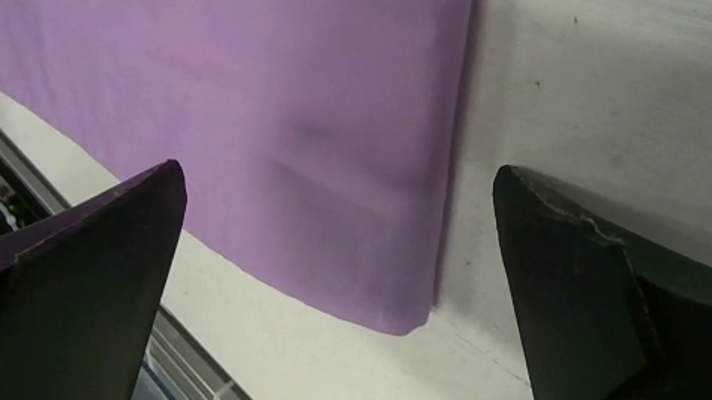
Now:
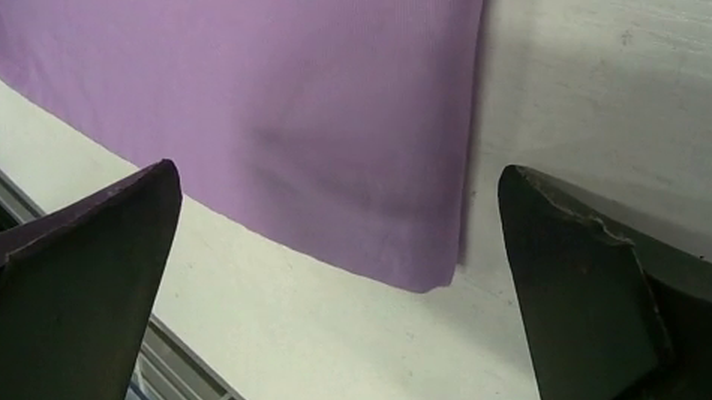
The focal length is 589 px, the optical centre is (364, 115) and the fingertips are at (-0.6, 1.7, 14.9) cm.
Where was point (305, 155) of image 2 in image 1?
[302, 179]
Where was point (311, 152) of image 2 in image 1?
[308, 178]
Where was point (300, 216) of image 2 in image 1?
[297, 253]
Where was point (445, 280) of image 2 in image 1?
[422, 321]
